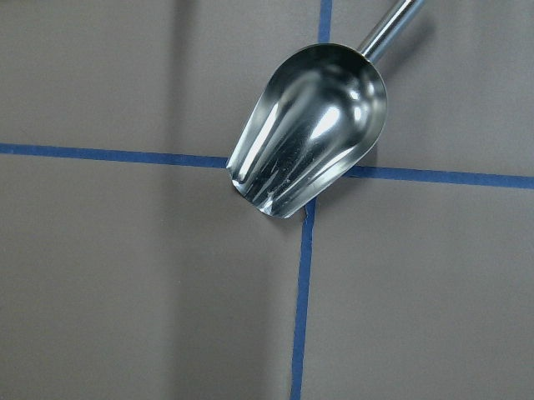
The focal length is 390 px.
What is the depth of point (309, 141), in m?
0.316
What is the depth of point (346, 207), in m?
0.335
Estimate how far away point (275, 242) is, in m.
0.341
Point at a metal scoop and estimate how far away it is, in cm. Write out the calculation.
Position in the image: (313, 125)
Endpoints: (277, 69), (382, 129)
Size in the image = √((382 − 277)² + (129 − 69)²) = 121 px
Actual size ≈ 9.4 cm
Depth = focal length × actual size ÷ size in the image = 390 × 9.4 ÷ 121 = 30.3 cm
